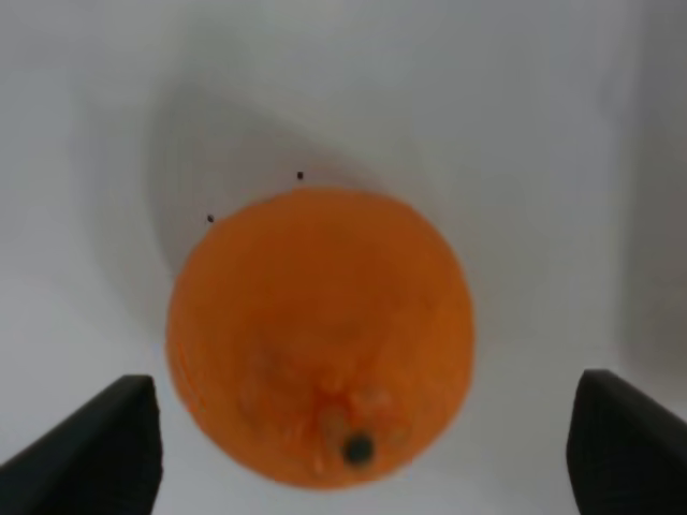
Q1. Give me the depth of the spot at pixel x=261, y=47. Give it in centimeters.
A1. 21.2 centimeters

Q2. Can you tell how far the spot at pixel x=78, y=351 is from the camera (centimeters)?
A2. 24.0 centimeters

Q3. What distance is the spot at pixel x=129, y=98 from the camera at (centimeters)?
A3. 21.7 centimeters

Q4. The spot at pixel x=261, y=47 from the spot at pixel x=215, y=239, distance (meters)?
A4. 0.064 meters

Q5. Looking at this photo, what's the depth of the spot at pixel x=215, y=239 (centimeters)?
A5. 21.4 centimeters

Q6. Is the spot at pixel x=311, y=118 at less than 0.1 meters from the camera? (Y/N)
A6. N

